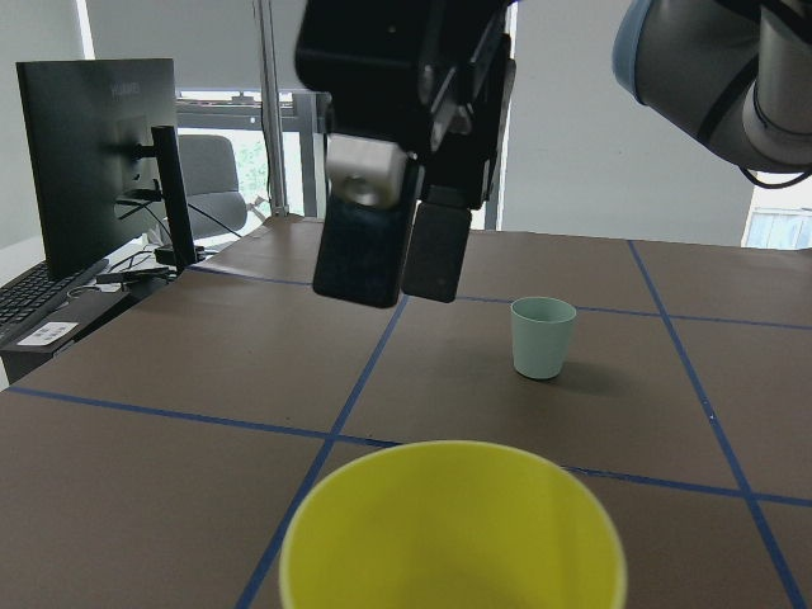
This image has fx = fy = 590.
Measured along its longest side, the green cup is about 104 mm.
Width-wise, the green cup comes in at 67 mm.
